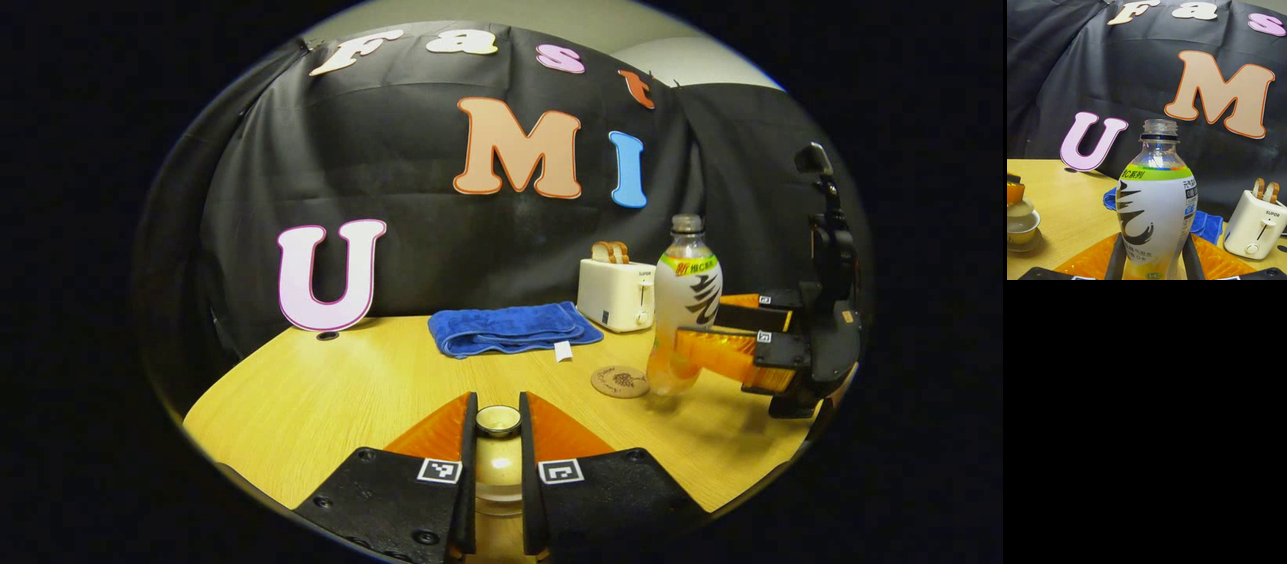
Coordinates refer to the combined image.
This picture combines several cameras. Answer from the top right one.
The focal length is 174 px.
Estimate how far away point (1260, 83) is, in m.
0.499
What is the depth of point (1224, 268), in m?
0.082
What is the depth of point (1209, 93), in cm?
55.8
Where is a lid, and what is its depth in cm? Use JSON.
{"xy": [1011, 209], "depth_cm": 15.8}
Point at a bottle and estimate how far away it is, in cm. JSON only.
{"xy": [1156, 216], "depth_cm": 10.4}
